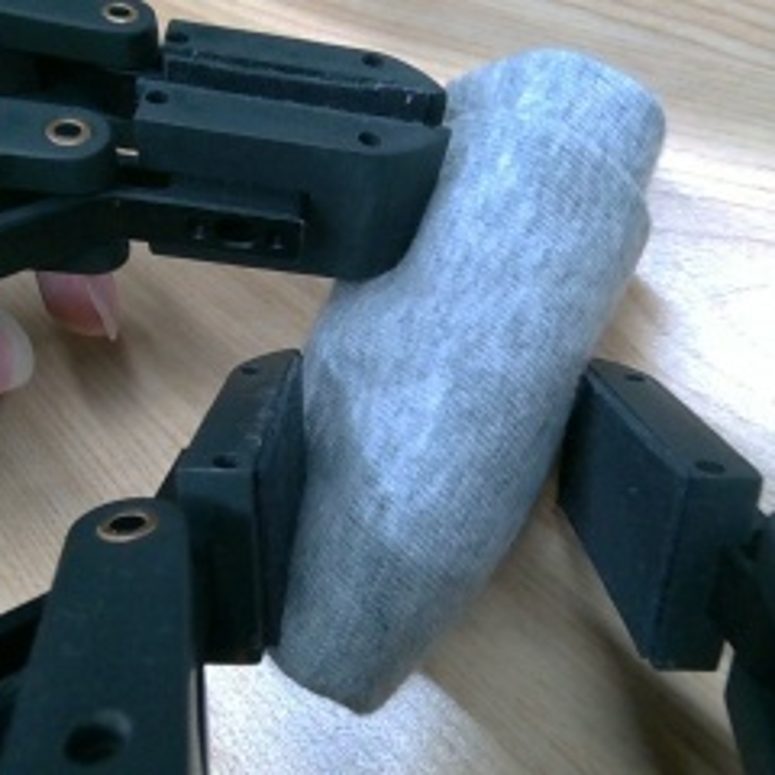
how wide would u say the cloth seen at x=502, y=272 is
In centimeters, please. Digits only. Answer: 3.3
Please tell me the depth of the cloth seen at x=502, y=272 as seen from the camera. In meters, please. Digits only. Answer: 0.080
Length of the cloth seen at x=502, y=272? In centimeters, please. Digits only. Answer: 8.0
